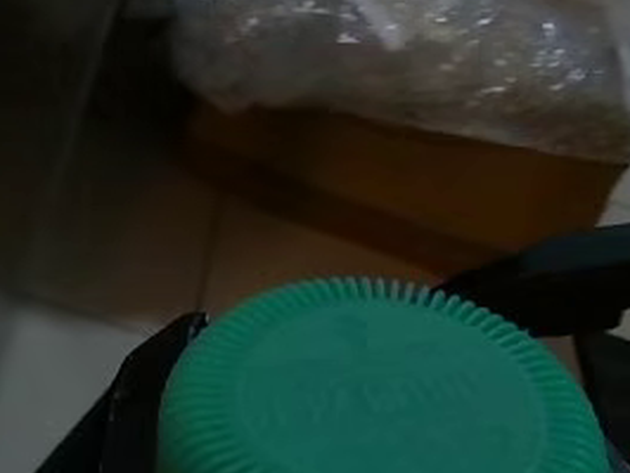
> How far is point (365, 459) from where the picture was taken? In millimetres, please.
Roughly 65 millimetres from the viewpoint.
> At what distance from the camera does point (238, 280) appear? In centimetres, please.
Estimated at 109.4 centimetres.
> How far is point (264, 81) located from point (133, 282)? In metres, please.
Just about 0.281 metres.
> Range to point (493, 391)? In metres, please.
Looks like 0.070 metres.
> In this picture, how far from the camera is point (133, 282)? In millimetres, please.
I'd say 1030 millimetres.
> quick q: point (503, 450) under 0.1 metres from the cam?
Yes.
